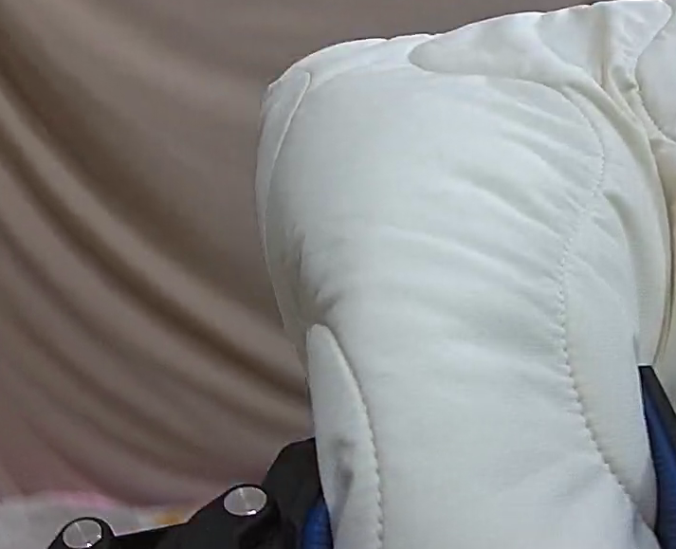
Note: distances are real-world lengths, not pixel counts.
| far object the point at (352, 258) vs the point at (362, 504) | The point at (352, 258) |
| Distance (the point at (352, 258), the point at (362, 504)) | 5 centimetres |
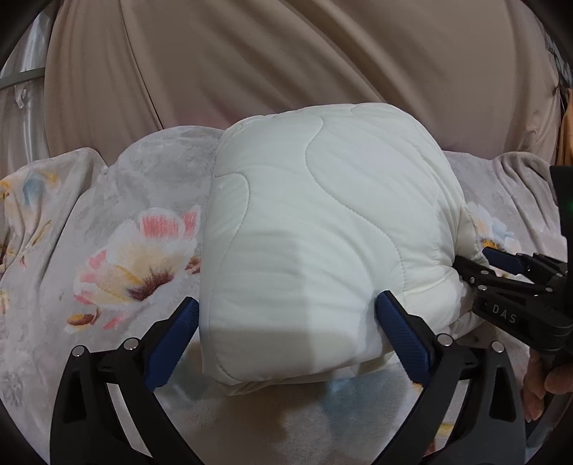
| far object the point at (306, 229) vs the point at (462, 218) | The point at (462, 218) |
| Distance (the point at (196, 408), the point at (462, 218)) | 26 centimetres |
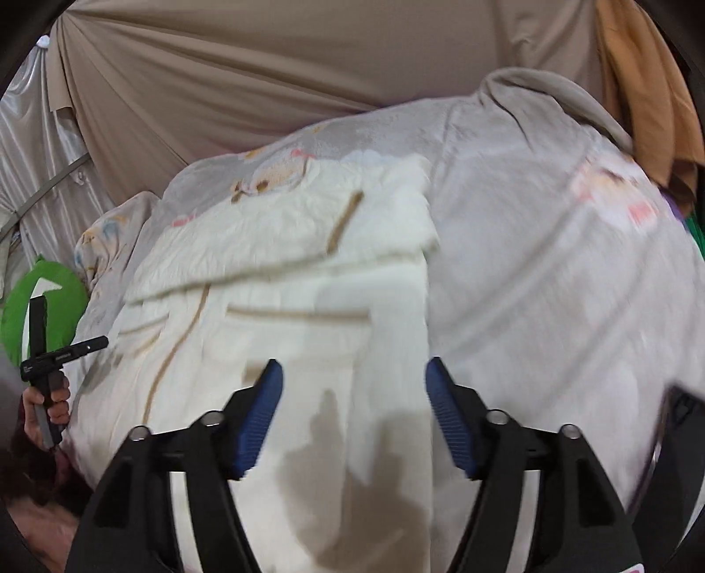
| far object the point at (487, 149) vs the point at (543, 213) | The point at (487, 149) |
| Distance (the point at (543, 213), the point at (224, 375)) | 37 centimetres |
